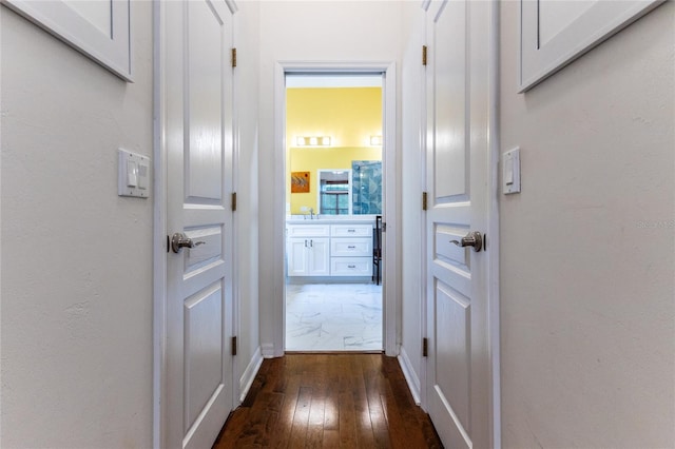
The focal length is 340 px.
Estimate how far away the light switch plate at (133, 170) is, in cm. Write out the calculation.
Edge pixels: (134, 152), (133, 197)
True span ≈ 11.9 cm
Apparent span = √((134 - 133)² + (197 - 152)²) = 45 px
Distance from the camera = focal length × true span / apparent span = 340 × 11.9 / 45 = 89.9 cm
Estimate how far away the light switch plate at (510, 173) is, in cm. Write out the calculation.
Edge pixels: (511, 148), (511, 194)
True span ≈ 12.4 cm
Apparent span = 194 - 148 = 46 px
Distance from the camera = focal length × true span / apparent span = 340 × 12.4 / 46 = 91.7 cm
